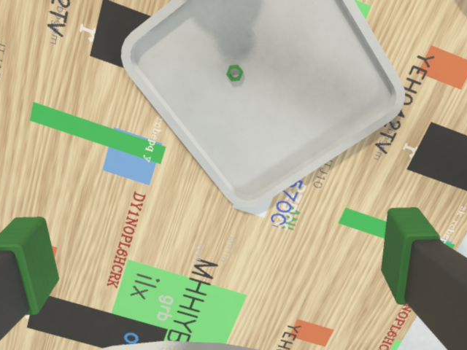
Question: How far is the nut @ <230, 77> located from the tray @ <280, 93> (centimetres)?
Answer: 4.6 centimetres

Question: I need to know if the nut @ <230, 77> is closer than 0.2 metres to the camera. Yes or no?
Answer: no

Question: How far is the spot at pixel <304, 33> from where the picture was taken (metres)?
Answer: 0.375 metres

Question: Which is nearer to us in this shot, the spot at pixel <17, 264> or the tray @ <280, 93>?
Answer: the spot at pixel <17, 264>

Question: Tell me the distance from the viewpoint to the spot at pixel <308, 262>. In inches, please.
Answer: 18.0 inches

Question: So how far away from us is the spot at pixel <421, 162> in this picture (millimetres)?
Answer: 415 millimetres

